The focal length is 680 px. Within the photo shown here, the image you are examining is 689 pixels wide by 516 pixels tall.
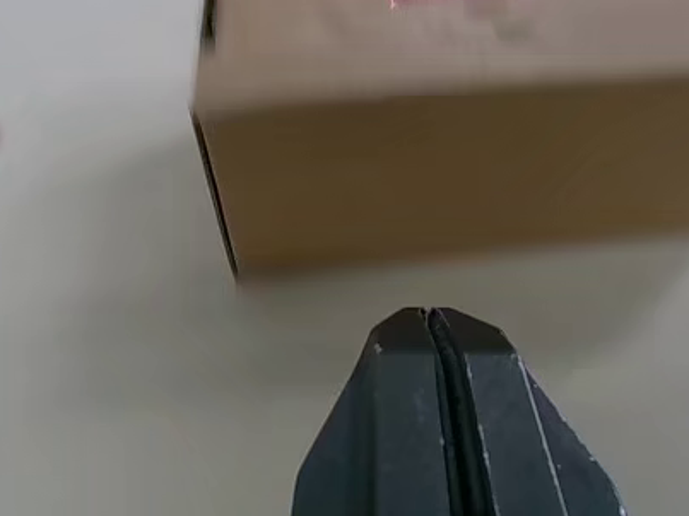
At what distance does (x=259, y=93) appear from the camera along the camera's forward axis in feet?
0.54

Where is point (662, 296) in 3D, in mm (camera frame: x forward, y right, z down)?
(190, 92, 11)

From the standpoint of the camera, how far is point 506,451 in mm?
61

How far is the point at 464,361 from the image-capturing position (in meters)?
0.07

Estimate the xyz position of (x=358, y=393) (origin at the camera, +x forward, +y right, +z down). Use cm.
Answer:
(7.0, 0.1, 1.4)

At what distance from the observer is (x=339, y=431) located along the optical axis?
0.07 metres

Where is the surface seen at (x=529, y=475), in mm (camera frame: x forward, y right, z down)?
(59, 17, 20)

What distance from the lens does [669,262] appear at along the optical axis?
0.651 ft

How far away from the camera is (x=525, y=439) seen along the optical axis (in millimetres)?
62

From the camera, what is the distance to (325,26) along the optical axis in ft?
0.61

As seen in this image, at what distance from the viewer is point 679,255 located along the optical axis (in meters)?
0.20

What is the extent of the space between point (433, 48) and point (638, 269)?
0.09 m

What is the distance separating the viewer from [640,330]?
0.18m
